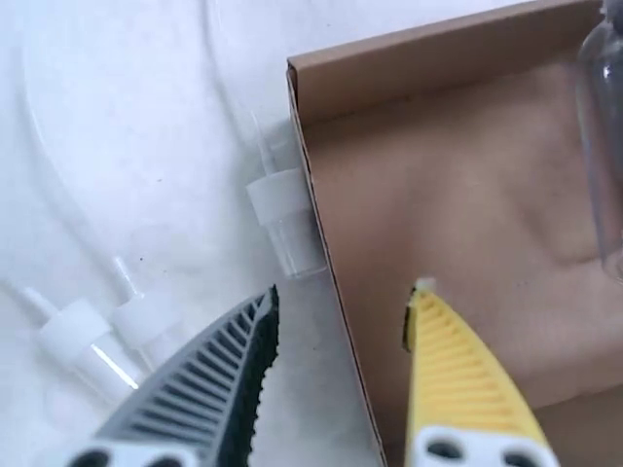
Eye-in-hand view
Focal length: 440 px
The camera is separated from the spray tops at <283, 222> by 18.0 centimeters.
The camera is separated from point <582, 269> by 19.3 centimeters.
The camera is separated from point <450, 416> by 8.4 centimeters.
